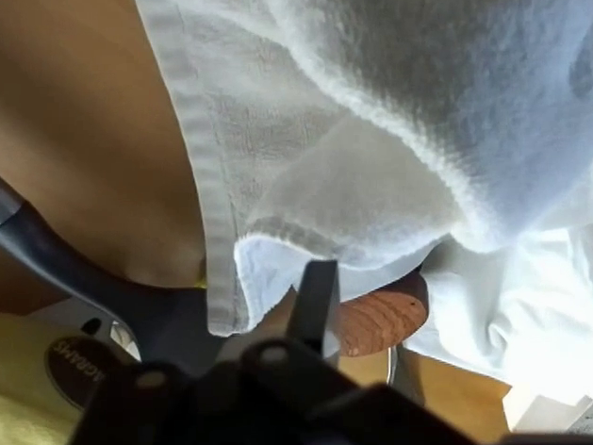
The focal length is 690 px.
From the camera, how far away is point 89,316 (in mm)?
348

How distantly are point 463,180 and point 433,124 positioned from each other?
0.016 metres

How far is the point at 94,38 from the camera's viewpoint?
0.914 feet

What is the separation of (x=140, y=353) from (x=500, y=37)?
0.215 metres

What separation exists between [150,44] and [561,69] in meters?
0.166

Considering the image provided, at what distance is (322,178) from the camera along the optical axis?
0.215 metres

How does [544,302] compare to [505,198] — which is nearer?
[505,198]

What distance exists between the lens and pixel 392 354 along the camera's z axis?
39.0cm

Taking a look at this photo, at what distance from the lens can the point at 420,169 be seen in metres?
0.193

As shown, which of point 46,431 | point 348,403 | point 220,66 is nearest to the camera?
point 348,403

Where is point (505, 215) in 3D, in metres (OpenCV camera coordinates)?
(0.056, -0.002, 0.179)

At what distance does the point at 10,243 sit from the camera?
0.957 feet

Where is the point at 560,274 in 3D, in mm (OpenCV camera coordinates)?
(128, 26, 322)

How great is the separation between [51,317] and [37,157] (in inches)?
3.47

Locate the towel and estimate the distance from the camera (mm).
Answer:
(395, 42), 166 mm

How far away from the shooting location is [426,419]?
0.298 ft

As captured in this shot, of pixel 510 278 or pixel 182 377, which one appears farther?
pixel 510 278

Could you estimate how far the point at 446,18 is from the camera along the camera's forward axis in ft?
0.543
